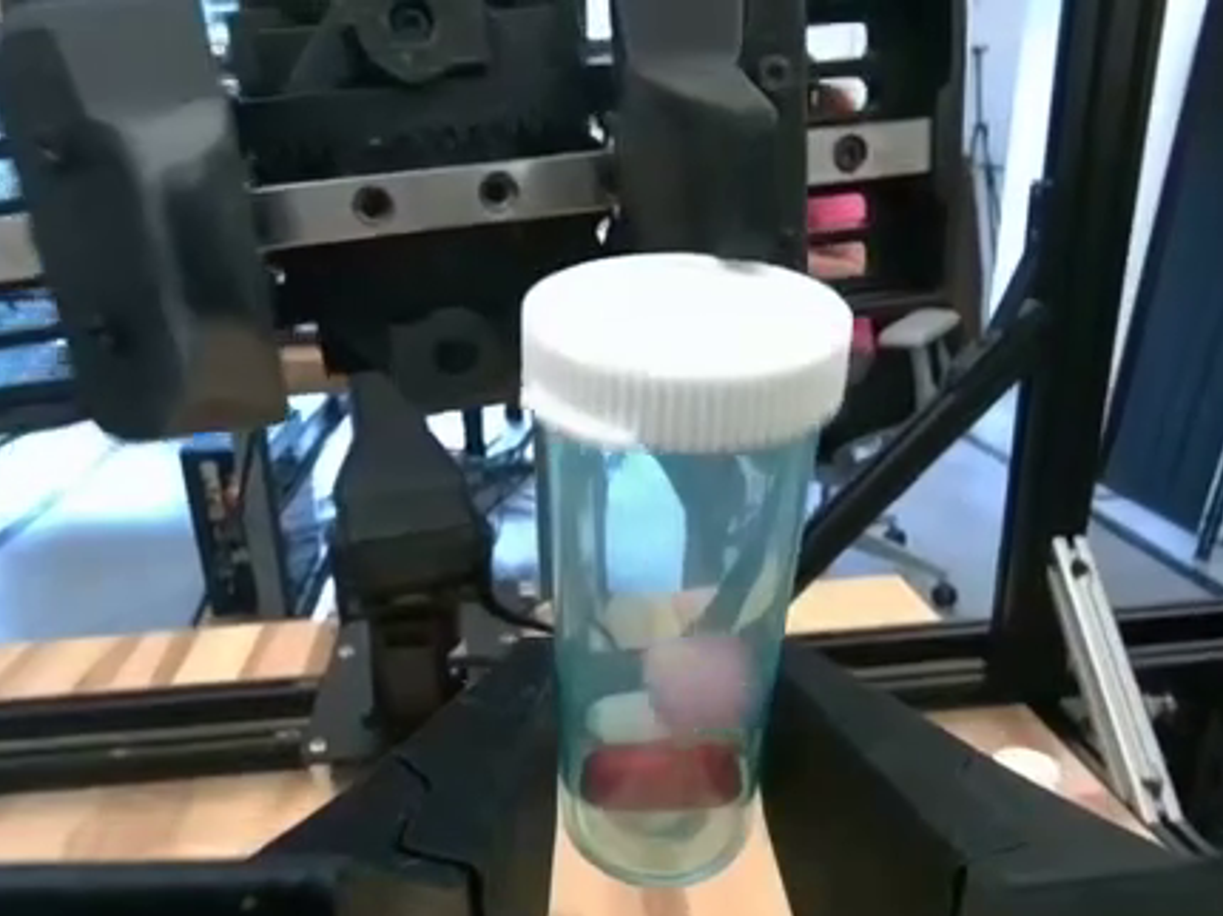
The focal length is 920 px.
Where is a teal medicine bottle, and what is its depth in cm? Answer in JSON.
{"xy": [672, 570], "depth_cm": 8.1}
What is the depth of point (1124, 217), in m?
0.453
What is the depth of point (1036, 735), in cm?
52.4
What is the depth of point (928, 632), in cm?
58.7
